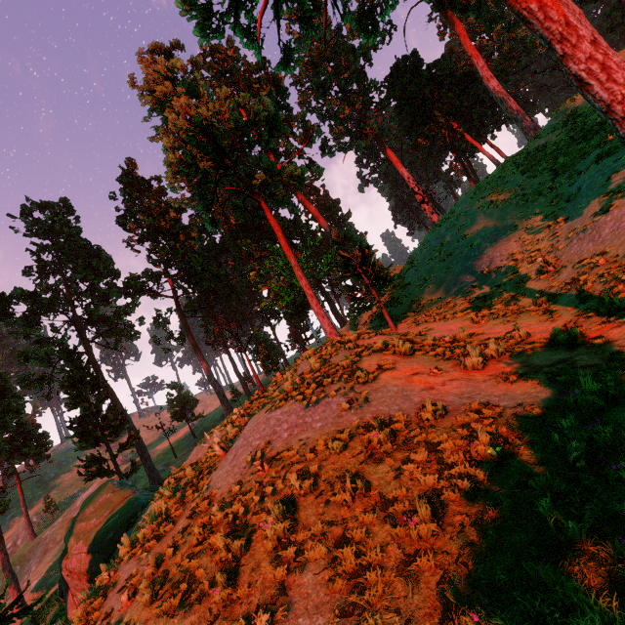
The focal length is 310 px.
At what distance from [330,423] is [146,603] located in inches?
174

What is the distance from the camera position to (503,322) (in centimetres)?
1130

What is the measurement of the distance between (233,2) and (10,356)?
322 feet

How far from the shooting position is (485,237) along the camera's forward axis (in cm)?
1822

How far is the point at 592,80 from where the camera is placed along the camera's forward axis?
4902 millimetres

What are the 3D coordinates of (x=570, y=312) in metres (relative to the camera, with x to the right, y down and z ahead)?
(7.90, -0.01, 9.55)

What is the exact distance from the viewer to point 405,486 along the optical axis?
465cm

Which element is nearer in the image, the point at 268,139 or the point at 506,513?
the point at 506,513

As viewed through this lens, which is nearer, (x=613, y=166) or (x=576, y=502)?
(x=576, y=502)

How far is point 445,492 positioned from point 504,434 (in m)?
1.53

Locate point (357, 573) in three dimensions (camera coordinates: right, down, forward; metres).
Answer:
(0.54, 3.11, 3.72)

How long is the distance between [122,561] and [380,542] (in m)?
7.70

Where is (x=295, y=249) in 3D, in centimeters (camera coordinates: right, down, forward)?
(-210, -775, 3844)

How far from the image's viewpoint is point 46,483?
59.1 m

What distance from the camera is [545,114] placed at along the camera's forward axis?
232 ft

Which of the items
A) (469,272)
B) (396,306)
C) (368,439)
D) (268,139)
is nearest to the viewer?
(368,439)

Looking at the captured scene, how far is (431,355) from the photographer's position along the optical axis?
362 inches

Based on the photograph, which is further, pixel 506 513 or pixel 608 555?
pixel 506 513

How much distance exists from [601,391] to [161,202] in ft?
129

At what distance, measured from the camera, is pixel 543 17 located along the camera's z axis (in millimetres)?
5027

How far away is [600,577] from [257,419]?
7514 millimetres

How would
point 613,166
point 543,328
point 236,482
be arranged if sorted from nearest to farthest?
point 236,482 < point 543,328 < point 613,166

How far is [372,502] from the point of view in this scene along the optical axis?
182 inches
